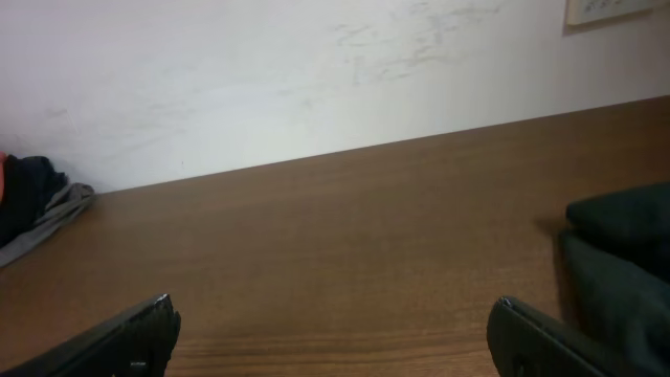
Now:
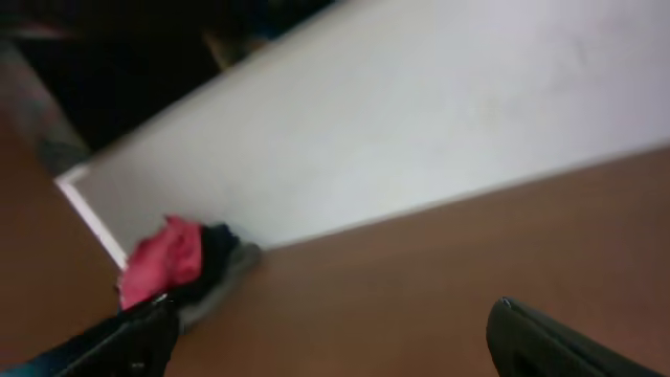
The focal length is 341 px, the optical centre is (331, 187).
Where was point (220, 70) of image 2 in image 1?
out of view
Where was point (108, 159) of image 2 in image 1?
out of view
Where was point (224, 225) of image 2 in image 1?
[43, 159]
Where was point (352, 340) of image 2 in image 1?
[191, 286]
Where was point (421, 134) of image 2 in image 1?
[290, 83]
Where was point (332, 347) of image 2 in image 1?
[168, 293]
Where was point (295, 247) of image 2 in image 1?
[140, 191]
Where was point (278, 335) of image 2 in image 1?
[105, 284]
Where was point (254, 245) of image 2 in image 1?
[85, 185]
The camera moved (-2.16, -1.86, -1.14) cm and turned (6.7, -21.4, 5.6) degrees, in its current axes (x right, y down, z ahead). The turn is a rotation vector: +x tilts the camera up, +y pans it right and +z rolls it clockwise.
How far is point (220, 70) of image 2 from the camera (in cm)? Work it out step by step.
In image 1: out of view, so can't triangulate
Estimated depth: about 70.3 cm
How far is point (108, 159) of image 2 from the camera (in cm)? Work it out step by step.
In image 1: out of view, so can't triangulate
Estimated depth: about 88.4 cm
